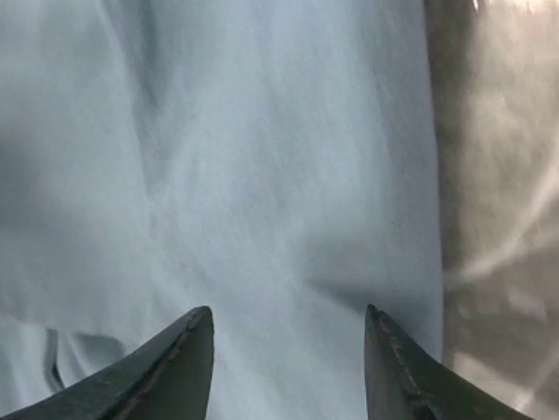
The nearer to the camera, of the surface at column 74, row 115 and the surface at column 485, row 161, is the surface at column 485, row 161.
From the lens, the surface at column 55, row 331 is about 27 centimeters away.
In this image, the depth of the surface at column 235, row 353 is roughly 20 centimeters.
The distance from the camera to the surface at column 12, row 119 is 24 centimeters.
